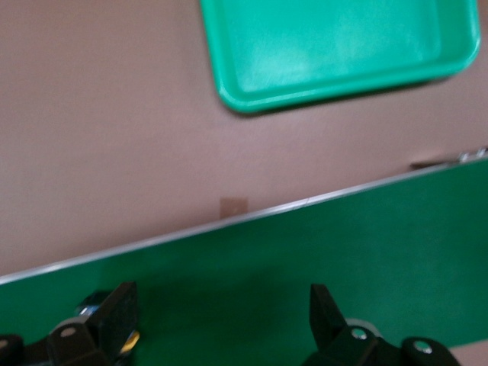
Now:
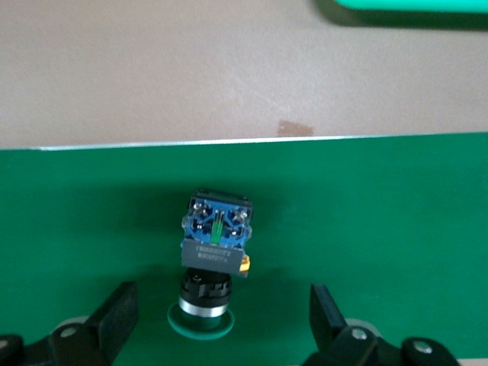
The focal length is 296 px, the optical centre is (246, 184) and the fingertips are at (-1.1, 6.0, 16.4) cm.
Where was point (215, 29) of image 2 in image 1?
[154, 142]
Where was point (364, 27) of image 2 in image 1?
[266, 115]
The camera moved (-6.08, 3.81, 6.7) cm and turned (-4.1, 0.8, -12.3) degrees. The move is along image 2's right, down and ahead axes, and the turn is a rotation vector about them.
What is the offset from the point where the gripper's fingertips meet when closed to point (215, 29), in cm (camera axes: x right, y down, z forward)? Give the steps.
Same point in image 1: (154, 142)
Lens distortion: small
Corrected for the turn = (154, 142) rotated by (4.1, -0.8, 12.3) degrees = (162, 100)
Shift in y = 100 − 29 = 71 px
Pixels from centre = 100 − 184 = -84 px
Depth = (focal length × move down − pixels from centre × move ahead) ÷ shift = (296 × 3.81 − (-84) × 6.7) ÷ 71 = (1127.76 − (-562.8)) ÷ 71 = 1690.56 ÷ 71 = 23.8 cm
Right of the camera = (x − centre x) × depth ÷ focal length = (215 − 246) × 23.8 ÷ 296 = -2.5 cm
Down from the camera = (y − centre y) × depth ÷ focal length = (29 − 184) × 23.8 ÷ 296 = -12.5 cm
Offset = (right, down, depth) − fingertips = (-2.5, -12.5, 23.8) − (-1.1, 6.0, 16.4) = (-1.4, -18.5, 7.4) cm
Would closing now pinch that exact spot? no
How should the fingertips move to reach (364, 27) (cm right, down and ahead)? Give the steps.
Same point in image 1: (266, 115)
Lens distortion: small
Corrected for the turn = (266, 115) rotated by (4.1, -0.8, 12.3) degrees = (279, 98)
Shift in x = 279 − 364 = -85 px
Pixels from centre = 279 − 246 = 33 px
Depth = (focal length × move right − pixels from centre × move ahead) ÷ shift = (296 × (-6.08) − 33 × 6.7) ÷ (-85) = (-1799.68 − 221.1) ÷ (-85) = -2020.78 ÷ (-85) = 23.8 cm
Right of the camera ≈ 9.6 cm
Down from the camera ≈ -12.8 cm
Offset = (right, down, depth) − fingertips = (9.6, -12.8, 23.8) − (-1.1, 6.0, 16.4) = (10.7, -18.8, 7.4) cm
Would closing now pinch that exact spot? no
